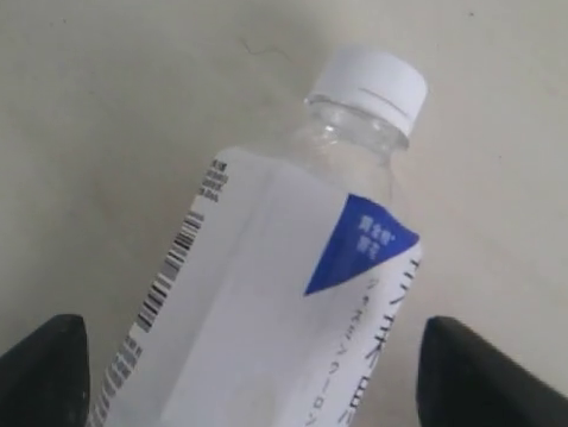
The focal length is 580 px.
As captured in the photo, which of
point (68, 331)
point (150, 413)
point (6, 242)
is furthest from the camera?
point (6, 242)

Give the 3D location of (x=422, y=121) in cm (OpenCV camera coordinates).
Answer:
(4.7, -3.1, 20.1)

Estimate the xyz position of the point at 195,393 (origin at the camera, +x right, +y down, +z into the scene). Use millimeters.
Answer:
(-20, 41, 135)

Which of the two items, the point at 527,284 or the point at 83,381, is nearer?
the point at 83,381

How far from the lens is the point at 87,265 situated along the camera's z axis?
19.4 centimetres

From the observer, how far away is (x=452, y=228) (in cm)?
19.9

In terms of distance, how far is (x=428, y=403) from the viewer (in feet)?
0.384

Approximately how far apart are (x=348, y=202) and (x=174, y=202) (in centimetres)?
7.5

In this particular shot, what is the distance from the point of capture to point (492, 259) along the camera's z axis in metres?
0.199

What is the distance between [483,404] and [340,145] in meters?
0.077

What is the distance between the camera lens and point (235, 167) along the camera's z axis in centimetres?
14.9

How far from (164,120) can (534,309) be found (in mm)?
137

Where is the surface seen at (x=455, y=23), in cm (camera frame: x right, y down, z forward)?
(5.9, -6.5, 20.4)

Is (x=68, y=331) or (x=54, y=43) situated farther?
(x=54, y=43)

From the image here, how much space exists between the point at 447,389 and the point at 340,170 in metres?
0.061

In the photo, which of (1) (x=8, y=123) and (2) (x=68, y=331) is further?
(1) (x=8, y=123)

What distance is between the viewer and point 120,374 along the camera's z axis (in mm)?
147

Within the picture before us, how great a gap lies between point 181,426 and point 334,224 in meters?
0.058

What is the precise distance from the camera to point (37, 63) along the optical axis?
19.6 centimetres

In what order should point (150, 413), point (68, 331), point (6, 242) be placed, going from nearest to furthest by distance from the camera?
point (68, 331), point (150, 413), point (6, 242)

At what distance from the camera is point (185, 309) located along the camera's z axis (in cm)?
14.1

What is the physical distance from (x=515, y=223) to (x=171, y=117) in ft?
0.395

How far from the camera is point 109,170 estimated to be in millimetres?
196
